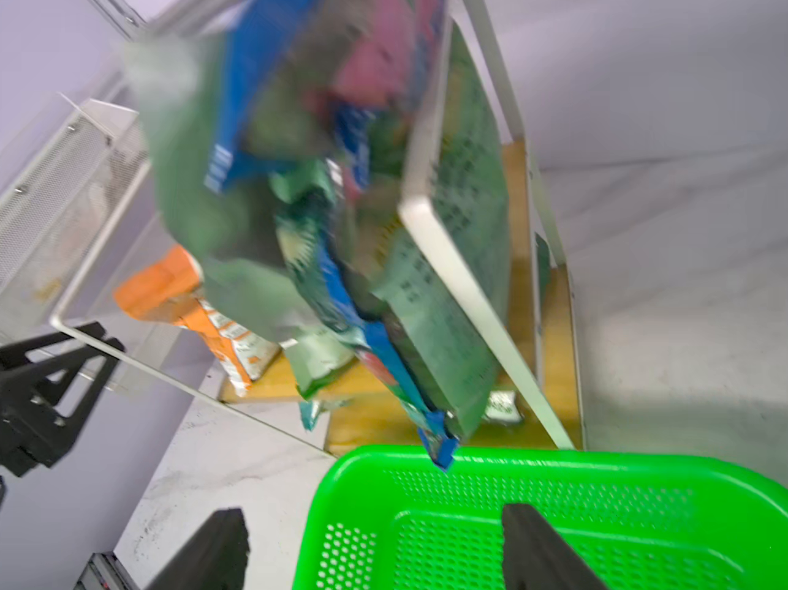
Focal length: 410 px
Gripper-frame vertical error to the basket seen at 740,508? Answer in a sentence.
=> Shift 14.1 centimeters down.
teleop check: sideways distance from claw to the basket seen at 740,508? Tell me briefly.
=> 23.4 centimeters right.
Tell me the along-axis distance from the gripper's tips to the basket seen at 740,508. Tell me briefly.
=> Still 11.5 centimeters.
